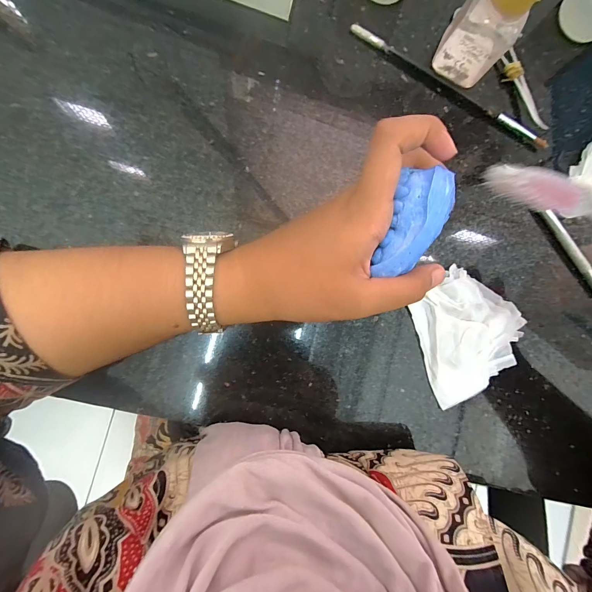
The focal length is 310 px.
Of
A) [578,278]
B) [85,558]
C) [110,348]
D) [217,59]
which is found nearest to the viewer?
[85,558]

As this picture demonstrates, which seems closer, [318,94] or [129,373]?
[129,373]

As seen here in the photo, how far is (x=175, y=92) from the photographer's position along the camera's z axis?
22.8 cm

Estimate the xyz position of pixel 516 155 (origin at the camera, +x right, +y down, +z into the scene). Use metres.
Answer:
(0.193, -0.123, 0.269)

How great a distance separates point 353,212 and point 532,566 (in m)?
0.210

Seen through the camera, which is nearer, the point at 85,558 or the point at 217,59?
the point at 85,558

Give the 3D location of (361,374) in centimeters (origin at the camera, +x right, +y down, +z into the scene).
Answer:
(5.1, 6.1, 23.8)

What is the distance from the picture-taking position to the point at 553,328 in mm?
265

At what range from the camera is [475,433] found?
0.819 ft

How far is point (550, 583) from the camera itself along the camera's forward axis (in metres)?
0.159

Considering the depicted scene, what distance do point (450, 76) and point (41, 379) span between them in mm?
364

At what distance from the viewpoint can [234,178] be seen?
9.11 inches

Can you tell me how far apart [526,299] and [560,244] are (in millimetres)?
59

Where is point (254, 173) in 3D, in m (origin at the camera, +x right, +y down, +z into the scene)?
(-0.032, -0.093, 0.234)

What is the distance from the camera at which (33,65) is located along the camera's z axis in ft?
0.710

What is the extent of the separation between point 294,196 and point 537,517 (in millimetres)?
483

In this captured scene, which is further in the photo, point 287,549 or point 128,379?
point 128,379

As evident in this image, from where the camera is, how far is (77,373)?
175 mm

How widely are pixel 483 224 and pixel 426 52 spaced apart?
152mm

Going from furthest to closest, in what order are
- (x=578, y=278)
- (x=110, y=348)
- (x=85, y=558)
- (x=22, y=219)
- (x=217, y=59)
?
(x=578, y=278), (x=217, y=59), (x=22, y=219), (x=110, y=348), (x=85, y=558)

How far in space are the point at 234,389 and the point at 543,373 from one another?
0.845 feet

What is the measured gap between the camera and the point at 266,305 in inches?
6.71

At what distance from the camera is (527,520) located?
1.255ft
